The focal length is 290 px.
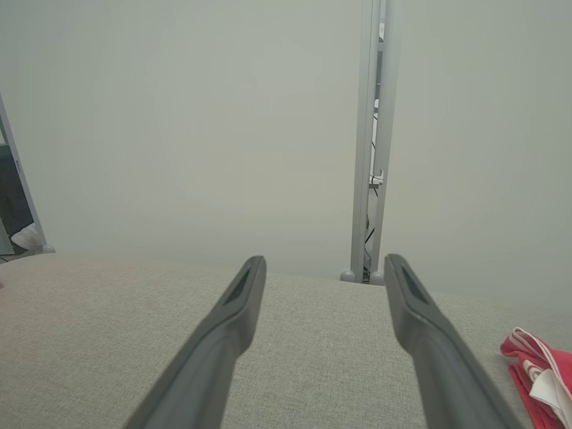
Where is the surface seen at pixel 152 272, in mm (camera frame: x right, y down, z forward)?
(-214, 94, 502)

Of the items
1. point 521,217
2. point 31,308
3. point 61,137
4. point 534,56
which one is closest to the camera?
point 31,308

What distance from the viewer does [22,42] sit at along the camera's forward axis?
78.5cm

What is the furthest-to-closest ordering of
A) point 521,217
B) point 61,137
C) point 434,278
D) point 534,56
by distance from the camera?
point 61,137, point 434,278, point 521,217, point 534,56

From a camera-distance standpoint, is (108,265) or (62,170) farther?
(62,170)

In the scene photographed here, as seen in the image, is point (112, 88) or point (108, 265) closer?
point (108, 265)

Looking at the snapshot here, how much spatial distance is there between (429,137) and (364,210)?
21.9 cm

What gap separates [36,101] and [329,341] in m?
0.986

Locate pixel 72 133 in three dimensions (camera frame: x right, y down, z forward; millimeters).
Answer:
(-569, -218, 837)

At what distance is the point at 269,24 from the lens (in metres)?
0.627

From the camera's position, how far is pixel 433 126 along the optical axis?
593 mm

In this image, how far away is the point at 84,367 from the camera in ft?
0.972

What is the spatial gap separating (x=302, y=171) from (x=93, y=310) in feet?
1.568

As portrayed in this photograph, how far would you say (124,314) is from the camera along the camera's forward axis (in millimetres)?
378

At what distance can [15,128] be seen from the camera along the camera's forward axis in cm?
88.2

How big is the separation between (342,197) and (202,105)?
40.0cm

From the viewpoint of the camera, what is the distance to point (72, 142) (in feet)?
2.780

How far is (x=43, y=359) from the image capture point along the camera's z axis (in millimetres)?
310

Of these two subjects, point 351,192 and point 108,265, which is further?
point 351,192

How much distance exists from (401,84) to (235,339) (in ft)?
2.119

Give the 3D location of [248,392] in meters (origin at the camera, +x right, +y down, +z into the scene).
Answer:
(-0.032, 0.152, 0.255)

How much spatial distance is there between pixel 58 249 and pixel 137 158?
0.418 meters

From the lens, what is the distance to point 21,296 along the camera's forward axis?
1.431ft
